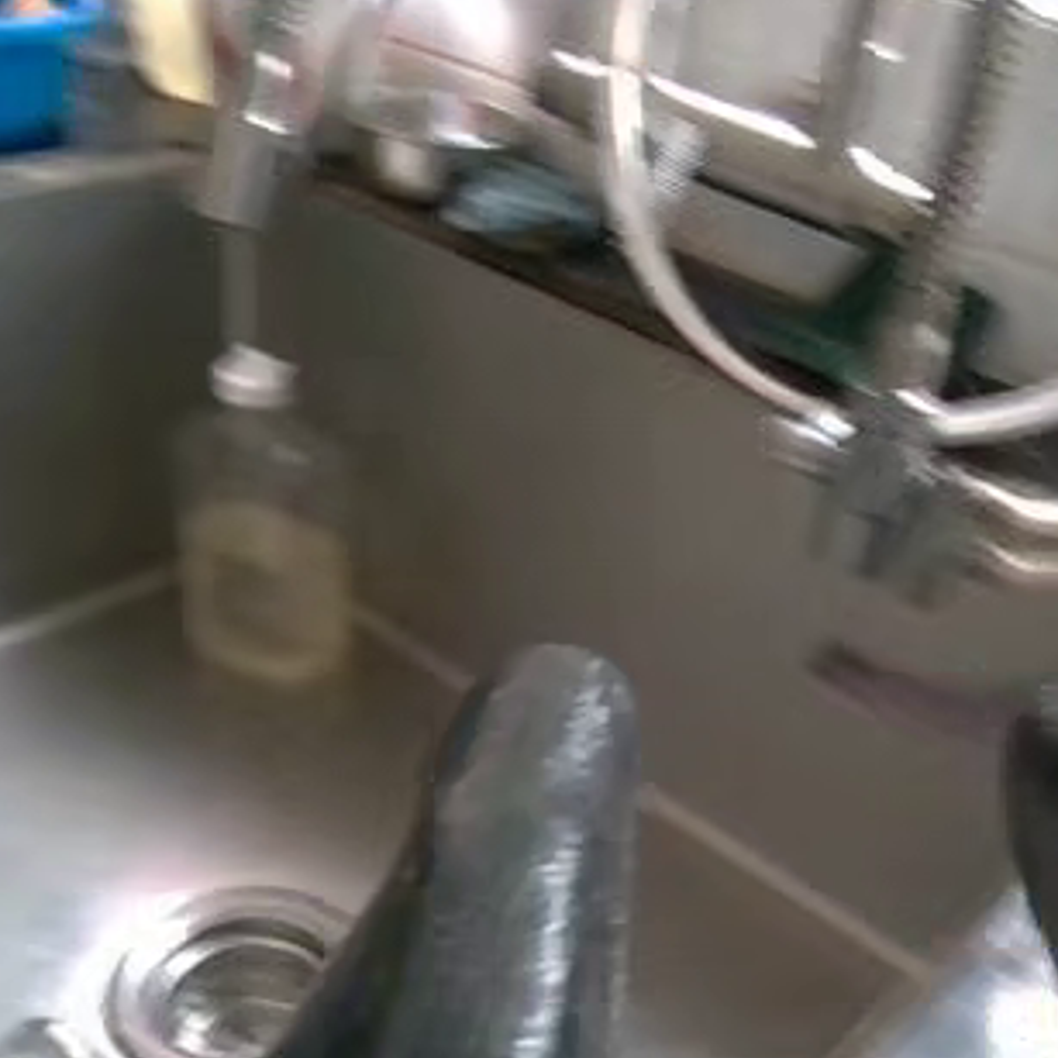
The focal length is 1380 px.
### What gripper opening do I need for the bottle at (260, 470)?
It's about 7.9 centimeters across.

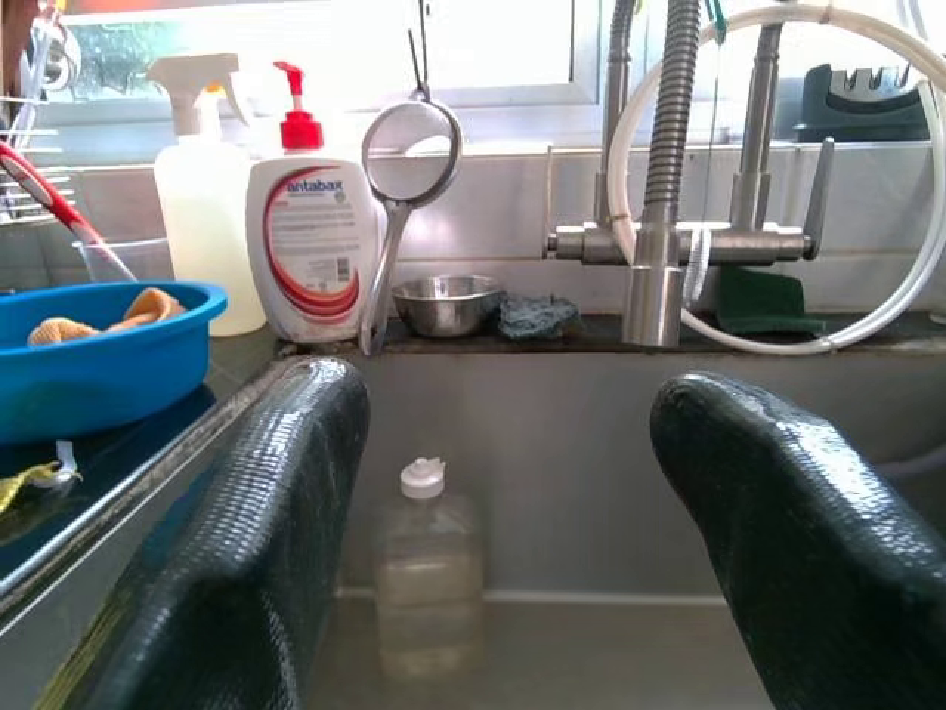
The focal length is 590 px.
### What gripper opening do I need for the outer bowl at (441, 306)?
It's about 7.3 centimeters across.

